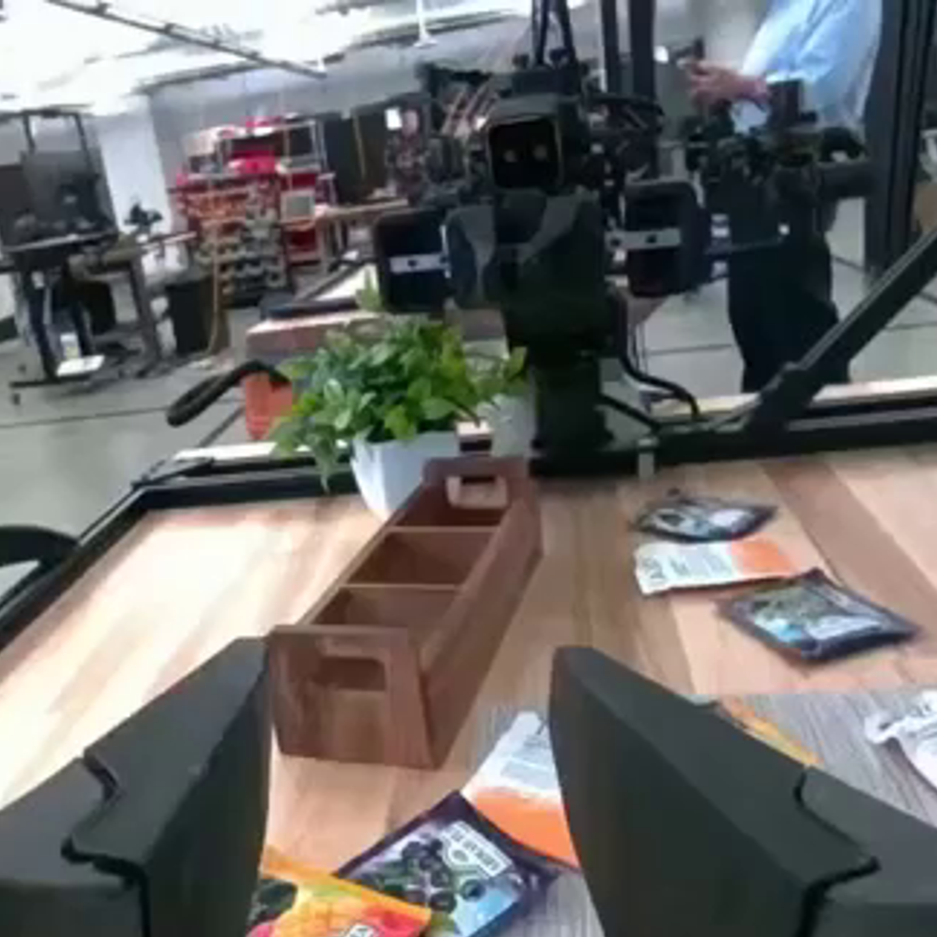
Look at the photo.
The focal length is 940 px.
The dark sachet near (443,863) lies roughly 0.27 m from the fingertips.
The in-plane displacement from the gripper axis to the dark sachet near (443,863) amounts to 0.03 m to the right and 0.18 m down.
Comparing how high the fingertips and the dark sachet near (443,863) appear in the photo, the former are higher.
